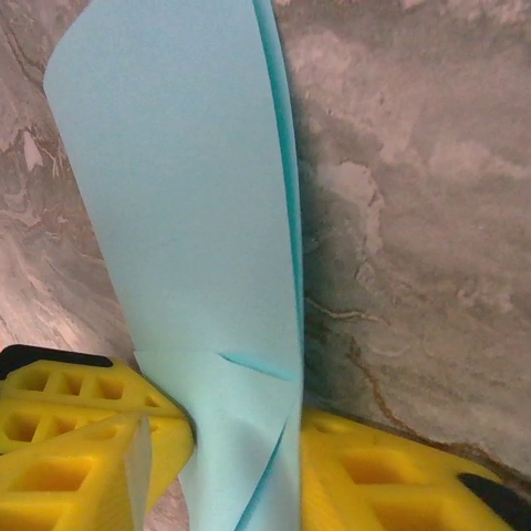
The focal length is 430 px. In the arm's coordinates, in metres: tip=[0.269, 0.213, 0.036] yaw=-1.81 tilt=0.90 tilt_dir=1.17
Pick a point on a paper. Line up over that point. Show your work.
Paper: at (159, 87)
Where the gripper would land: (281, 393)
Error right in the picture ≈ -0.040 m
Error up in the picture ≈ 0.073 m
Picture right, in the arm's axes = (cos(yaw), sin(yaw)) = (cos(-1.81), sin(-1.81)) = (-0.237, -0.972)
Picture up, in the arm's axes = (-sin(yaw), cos(yaw)) = (0.972, -0.237)
Move = error right × picture right + error up × picture up = -0.040 × (-0.237, -0.972) + 0.073 × (0.972, -0.237) = (0.080, 0.022) m
Goal = tip + move = (0.269, 0.213) + (0.080, 0.022) = (0.349, 0.235) m
Distance to move = √(0.080² + 0.022²) = 0.083 m
Lined up before the move (within 0.02 m)? 0.083 ≥ 0.02, so no
